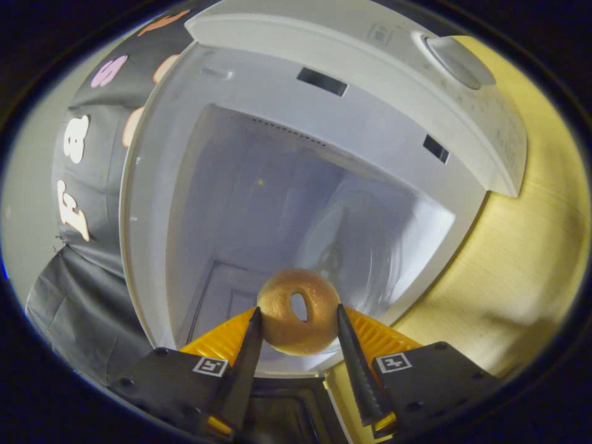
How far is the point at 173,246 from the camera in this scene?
108 millimetres

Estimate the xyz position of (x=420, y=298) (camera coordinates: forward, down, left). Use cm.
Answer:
(16.2, 9.0, -12.9)

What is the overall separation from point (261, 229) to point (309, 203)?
108 mm

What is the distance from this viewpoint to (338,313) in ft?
0.407

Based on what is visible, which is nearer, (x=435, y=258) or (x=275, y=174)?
(x=435, y=258)

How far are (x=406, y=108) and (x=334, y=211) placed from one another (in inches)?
8.76

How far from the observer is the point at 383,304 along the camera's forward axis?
159mm

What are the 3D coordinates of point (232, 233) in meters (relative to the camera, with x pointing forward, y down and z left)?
(0.372, 0.025, 0.123)

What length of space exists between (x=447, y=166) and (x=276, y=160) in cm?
27.5

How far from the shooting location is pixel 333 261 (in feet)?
0.835

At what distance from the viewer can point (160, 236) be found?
3.51 inches

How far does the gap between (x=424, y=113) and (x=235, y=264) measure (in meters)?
0.418

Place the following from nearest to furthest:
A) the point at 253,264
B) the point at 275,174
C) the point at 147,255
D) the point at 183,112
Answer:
the point at 183,112, the point at 147,255, the point at 275,174, the point at 253,264

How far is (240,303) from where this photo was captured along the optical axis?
1.023 ft

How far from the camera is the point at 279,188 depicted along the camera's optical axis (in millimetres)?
348

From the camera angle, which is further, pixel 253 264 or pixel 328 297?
pixel 253 264

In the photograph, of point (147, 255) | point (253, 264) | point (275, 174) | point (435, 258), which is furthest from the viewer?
point (253, 264)

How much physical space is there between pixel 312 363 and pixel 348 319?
0.159 meters

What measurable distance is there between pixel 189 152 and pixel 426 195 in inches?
5.41

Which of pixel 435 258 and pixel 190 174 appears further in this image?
pixel 435 258

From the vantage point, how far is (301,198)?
0.362 metres

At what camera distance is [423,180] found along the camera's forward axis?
98 mm

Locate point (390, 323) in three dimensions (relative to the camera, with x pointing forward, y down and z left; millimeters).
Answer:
(170, 123, -101)
